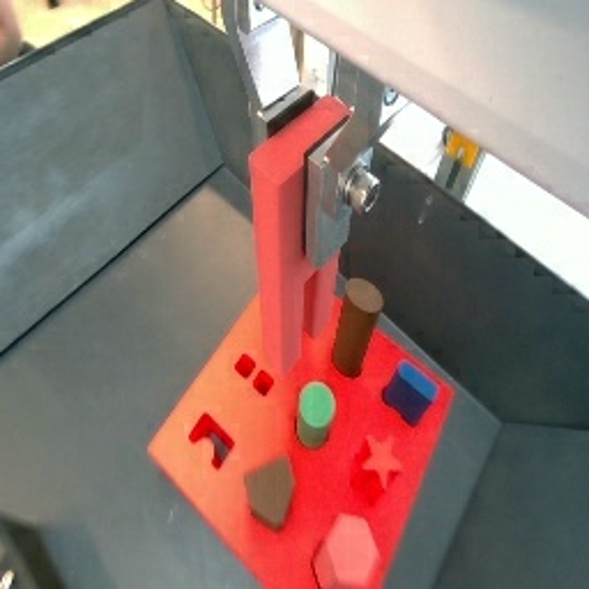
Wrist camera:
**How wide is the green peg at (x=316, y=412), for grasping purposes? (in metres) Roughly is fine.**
~0.03 m.

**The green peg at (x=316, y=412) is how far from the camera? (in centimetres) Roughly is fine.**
~32 cm.

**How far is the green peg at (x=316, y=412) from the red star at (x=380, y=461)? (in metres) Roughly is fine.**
~0.06 m.

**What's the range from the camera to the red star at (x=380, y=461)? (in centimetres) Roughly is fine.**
~31 cm.

